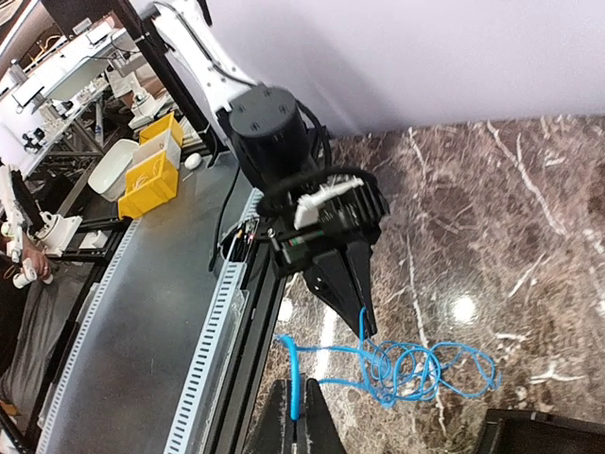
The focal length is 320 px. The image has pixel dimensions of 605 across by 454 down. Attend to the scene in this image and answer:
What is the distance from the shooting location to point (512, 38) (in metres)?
0.43

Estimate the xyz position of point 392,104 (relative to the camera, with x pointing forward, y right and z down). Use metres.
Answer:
(0.624, 0.207, -0.257)

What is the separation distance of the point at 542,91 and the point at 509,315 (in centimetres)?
48.2

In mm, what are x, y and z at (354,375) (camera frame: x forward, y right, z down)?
(364, 75, 180)

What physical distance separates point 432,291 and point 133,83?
1.33 metres

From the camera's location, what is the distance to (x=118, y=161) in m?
1.28

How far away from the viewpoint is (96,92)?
114.59 inches

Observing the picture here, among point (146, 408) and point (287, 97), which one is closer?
point (287, 97)

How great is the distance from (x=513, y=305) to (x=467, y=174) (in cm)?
23.8

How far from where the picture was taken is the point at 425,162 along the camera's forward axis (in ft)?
1.74

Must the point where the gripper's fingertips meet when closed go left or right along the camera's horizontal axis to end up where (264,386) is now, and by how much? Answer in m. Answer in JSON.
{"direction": "left", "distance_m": 0.040}

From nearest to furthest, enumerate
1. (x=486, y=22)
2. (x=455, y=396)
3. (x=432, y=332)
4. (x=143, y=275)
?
(x=455, y=396), (x=432, y=332), (x=486, y=22), (x=143, y=275)

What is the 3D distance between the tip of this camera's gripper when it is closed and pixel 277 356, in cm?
34.8

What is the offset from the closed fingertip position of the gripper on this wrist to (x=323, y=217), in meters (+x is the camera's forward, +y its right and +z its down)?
(0.116, 0.019, -0.059)

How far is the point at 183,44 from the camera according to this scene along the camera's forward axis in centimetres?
34.1

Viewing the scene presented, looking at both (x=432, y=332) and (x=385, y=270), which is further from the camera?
(x=385, y=270)

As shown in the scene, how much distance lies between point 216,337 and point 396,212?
0.34 meters

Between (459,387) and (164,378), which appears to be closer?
(459,387)

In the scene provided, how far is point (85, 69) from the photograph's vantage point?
70.4cm

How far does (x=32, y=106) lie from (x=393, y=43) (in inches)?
135.86

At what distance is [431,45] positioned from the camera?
49.7cm

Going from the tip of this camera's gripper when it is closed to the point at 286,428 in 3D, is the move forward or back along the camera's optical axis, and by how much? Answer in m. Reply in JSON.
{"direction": "back", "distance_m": 0.020}

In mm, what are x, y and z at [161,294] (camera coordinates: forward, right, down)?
(577, -253, 128)

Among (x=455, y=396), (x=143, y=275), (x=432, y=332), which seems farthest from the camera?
(x=143, y=275)

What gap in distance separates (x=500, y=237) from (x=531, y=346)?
16.0 centimetres

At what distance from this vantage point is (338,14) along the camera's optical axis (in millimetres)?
495

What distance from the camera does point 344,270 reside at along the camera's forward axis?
0.831 ft
